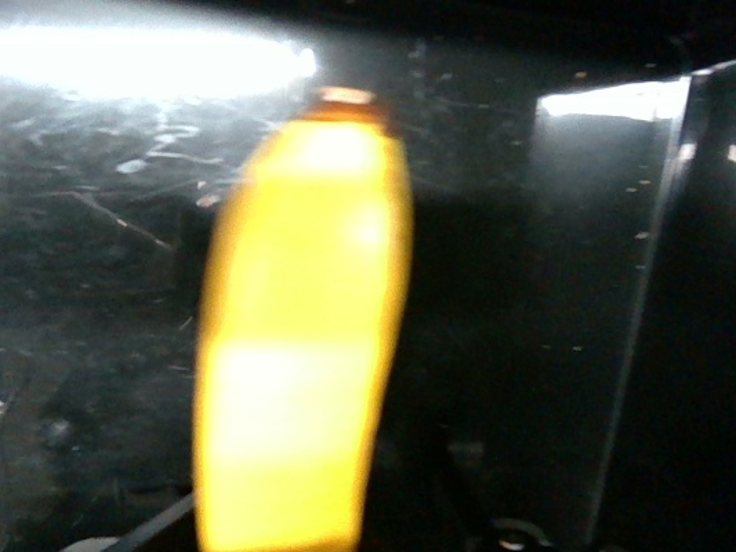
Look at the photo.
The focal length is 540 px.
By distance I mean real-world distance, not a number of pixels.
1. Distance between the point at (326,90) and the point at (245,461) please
0.084 m
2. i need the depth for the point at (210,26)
0.116 m
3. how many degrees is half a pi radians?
90 degrees
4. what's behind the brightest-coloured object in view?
A dark, scratched, shiny surface is behind the yellow object.
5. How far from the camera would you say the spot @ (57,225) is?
0.119 m
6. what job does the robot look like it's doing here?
It seems to be handling or picking up a single item, though the exact task isn't clear.
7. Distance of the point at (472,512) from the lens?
0.131 m
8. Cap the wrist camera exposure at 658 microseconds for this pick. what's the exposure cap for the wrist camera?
658 microseconds
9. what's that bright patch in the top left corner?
It looks like a strong white light or its glare on the dark surface.
